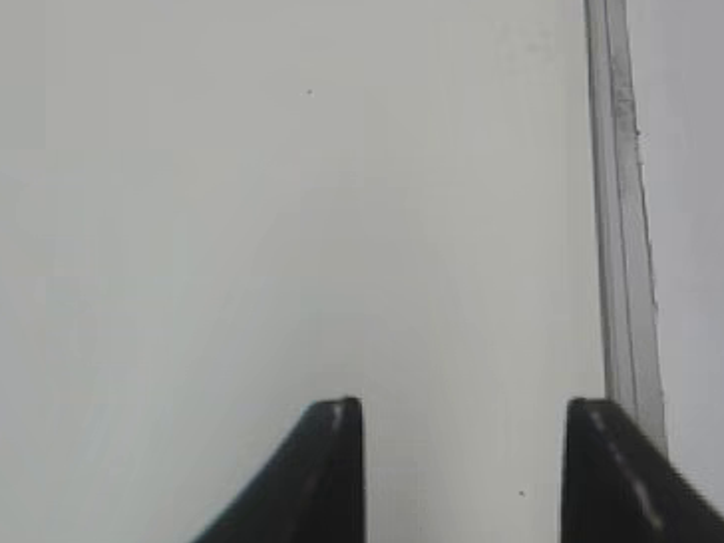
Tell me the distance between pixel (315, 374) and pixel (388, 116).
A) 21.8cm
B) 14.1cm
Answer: B)
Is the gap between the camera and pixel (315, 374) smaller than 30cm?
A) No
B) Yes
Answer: A)
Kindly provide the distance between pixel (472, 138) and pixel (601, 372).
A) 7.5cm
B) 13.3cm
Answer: B)
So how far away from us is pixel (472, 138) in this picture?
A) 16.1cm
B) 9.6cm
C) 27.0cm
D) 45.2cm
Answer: D)
